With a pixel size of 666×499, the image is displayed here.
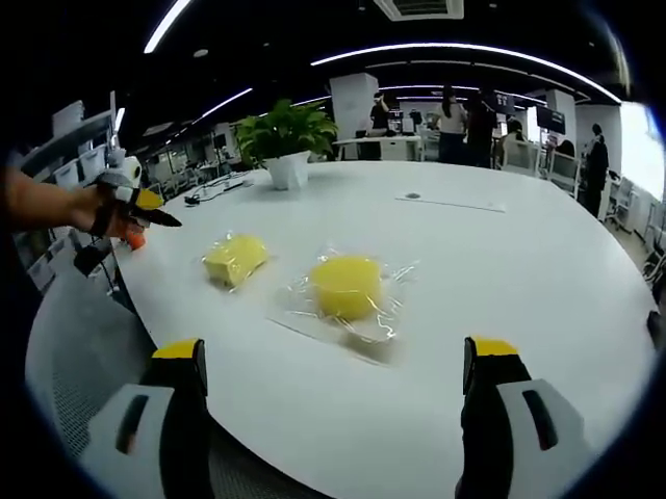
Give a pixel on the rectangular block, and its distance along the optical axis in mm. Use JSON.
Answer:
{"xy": [236, 258], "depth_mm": 305}

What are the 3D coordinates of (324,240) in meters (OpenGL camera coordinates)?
(-0.020, 0.009, -0.404)

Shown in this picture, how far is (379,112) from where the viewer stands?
376.8cm

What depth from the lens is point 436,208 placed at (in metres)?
0.469

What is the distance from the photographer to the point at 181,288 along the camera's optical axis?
32.0 centimetres

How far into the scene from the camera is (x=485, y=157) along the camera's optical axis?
77.60 inches

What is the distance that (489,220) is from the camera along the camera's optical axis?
0.387m

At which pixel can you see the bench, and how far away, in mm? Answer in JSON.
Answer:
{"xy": [520, 261], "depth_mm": 260}

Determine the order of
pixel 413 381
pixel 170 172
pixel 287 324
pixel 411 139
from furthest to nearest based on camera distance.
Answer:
pixel 170 172, pixel 411 139, pixel 287 324, pixel 413 381

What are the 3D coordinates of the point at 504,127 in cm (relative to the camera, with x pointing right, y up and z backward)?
(251.1, 175.4, -215.4)

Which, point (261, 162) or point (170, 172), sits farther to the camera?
point (170, 172)

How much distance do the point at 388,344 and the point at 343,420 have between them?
3.51 inches

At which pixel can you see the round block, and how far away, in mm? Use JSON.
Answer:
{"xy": [346, 286], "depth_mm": 227}

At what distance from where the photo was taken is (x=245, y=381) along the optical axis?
6.86 inches

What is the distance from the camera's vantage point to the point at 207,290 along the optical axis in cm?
30.9

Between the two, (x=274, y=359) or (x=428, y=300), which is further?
(x=428, y=300)

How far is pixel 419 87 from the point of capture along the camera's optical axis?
15.609 ft

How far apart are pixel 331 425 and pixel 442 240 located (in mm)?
326

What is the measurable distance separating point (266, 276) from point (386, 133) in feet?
13.382

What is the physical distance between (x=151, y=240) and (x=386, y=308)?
2.632 feet
